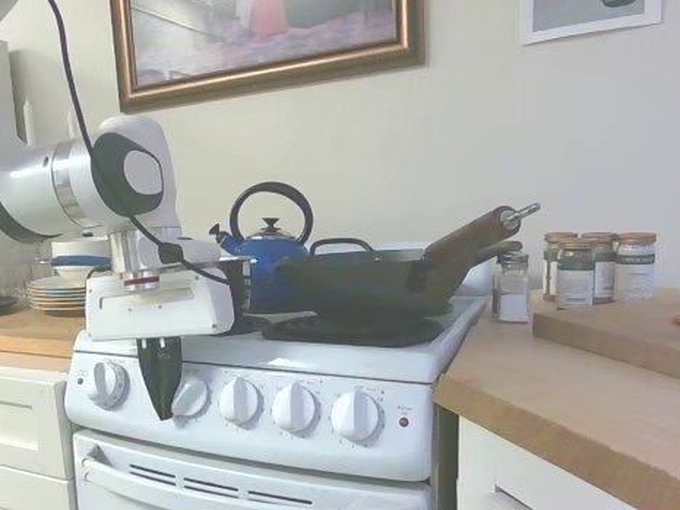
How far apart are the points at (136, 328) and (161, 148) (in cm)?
21.0
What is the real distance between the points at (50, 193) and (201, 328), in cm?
20.7
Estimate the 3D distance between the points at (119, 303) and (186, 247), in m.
0.131
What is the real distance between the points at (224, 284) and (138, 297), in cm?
10.8
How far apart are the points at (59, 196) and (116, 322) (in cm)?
18.5
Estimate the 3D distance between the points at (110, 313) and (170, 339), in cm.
8.8
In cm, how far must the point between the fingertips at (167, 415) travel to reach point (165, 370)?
5.9
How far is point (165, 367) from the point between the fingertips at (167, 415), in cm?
6.3
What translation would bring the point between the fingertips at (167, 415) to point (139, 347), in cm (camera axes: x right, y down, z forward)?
-3.3, -8.2, -0.1
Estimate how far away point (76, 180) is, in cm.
55.4
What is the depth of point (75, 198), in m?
0.561
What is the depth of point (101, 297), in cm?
70.6
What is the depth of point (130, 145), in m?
0.575
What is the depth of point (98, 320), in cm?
70.7
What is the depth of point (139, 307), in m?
0.674
